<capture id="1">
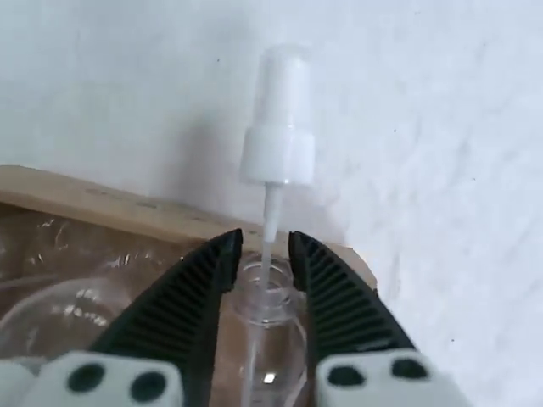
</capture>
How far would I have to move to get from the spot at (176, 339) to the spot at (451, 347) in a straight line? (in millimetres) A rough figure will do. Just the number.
142
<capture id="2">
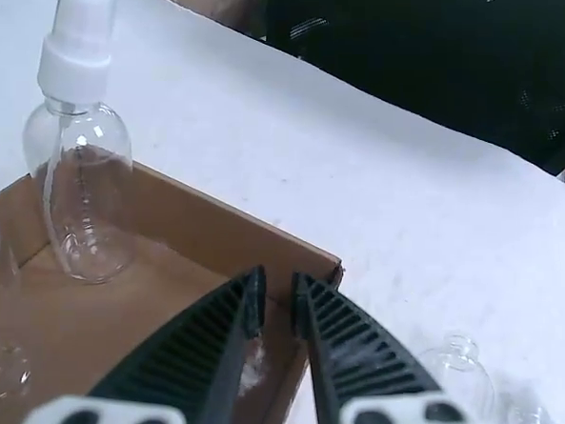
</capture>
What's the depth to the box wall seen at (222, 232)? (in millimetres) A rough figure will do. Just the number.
217
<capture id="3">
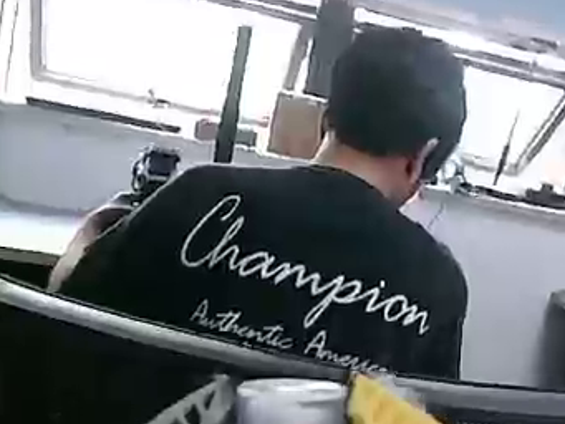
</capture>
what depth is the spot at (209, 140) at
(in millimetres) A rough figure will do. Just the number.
1636
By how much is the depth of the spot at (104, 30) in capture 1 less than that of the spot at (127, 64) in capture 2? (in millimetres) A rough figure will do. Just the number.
187
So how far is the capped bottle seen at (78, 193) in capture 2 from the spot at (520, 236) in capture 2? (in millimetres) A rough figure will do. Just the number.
290
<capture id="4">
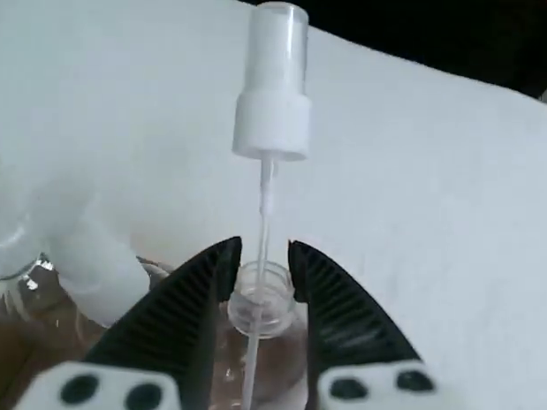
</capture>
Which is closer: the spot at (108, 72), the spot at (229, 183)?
spot at (229, 183)
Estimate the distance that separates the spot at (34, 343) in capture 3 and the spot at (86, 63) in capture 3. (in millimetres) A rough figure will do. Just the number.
1319
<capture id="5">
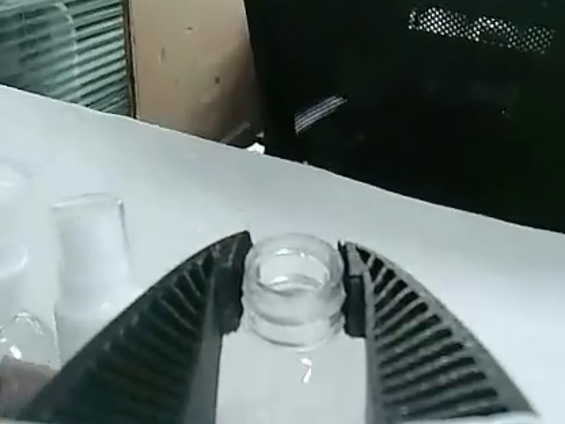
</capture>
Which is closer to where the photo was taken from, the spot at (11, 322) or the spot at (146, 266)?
spot at (11, 322)
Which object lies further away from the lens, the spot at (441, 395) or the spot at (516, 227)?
spot at (516, 227)
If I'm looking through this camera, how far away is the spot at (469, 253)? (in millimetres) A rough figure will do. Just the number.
425
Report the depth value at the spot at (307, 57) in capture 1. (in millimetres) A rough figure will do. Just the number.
177
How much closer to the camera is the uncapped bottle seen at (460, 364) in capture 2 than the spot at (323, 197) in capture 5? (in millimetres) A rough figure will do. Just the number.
250
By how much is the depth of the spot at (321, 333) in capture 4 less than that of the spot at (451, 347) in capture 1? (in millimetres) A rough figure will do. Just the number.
85
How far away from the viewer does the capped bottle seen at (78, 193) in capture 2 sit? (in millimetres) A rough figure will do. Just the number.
191
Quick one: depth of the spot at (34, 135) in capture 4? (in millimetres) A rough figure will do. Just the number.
326
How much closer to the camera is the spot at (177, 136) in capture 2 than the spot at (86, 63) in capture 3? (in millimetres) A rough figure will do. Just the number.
1357
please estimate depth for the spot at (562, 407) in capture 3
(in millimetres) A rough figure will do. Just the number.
448
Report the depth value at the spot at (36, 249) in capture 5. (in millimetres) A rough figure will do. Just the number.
408
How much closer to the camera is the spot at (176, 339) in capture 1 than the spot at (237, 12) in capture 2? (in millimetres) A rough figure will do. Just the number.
926
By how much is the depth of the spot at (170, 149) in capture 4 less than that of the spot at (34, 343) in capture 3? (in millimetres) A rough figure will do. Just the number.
124
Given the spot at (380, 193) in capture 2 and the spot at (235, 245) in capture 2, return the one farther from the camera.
spot at (380, 193) in capture 2
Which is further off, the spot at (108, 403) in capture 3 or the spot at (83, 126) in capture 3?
spot at (83, 126) in capture 3
